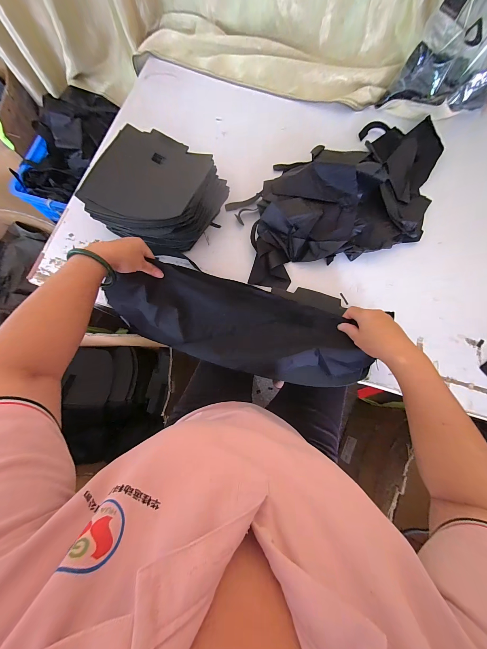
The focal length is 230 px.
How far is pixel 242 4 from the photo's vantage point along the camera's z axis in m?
0.62

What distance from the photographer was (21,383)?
0.25 m

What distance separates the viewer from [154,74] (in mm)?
651

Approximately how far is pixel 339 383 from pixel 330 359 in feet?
0.18

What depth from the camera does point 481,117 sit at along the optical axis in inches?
23.92

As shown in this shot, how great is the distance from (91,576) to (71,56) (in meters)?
1.27

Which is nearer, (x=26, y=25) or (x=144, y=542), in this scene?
(x=144, y=542)

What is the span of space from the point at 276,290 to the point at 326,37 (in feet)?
2.41

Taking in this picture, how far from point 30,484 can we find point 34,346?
0.16 metres

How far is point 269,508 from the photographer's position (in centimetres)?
20.7

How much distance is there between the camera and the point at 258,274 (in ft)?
1.68

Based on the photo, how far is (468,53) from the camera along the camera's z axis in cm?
54.2

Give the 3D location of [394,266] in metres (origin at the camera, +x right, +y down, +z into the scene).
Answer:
(0.333, -0.127, 0.510)

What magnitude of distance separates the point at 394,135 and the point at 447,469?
74.8 cm

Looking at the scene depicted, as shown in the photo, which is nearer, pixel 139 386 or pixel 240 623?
pixel 240 623

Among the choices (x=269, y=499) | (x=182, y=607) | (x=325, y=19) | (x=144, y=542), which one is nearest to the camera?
(x=182, y=607)

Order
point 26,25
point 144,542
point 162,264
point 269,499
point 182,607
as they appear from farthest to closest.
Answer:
1. point 26,25
2. point 162,264
3. point 269,499
4. point 144,542
5. point 182,607

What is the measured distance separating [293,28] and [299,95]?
16.3 cm

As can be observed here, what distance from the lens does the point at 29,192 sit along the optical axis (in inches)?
29.55

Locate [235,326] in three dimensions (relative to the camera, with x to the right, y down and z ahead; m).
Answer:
(-0.017, 0.004, 0.487)

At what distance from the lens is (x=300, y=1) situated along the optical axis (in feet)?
1.92

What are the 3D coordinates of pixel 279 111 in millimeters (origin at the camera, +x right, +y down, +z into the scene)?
(96, -570, 617)

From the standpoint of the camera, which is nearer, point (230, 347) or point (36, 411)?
point (36, 411)
